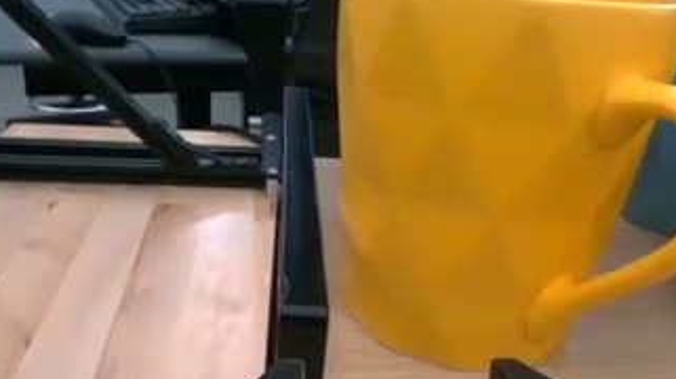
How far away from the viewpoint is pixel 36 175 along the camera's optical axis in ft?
2.155

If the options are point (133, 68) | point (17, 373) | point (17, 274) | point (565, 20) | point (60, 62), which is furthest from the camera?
point (133, 68)

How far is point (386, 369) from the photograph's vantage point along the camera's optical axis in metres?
0.183

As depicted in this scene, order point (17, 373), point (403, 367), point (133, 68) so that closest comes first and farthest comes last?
1. point (403, 367)
2. point (17, 373)
3. point (133, 68)

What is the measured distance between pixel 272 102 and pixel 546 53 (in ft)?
2.837

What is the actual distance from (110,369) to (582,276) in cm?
31.9

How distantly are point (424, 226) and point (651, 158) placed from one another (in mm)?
160

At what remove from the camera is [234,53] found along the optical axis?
978 mm

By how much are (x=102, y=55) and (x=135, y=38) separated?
8.7cm

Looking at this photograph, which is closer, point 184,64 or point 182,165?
point 182,165

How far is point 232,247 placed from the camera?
56.9 centimetres

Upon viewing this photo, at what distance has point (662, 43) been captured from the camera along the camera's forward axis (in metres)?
0.152

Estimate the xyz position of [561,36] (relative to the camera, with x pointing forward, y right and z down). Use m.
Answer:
(0.144, 0.046, -0.031)

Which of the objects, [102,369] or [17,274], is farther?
[17,274]

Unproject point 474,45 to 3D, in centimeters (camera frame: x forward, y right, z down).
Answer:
(14.7, 2.9, -3.0)

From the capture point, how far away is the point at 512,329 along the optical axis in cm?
17.9

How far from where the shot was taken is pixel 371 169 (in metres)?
0.173

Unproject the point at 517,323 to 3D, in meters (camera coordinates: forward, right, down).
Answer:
(0.178, 0.047, 0.036)

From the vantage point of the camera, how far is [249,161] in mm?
693

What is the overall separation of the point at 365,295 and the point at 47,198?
1.682 feet

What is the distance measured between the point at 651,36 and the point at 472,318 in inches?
3.10

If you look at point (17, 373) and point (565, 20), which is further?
point (17, 373)

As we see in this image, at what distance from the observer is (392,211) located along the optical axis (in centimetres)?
17.2
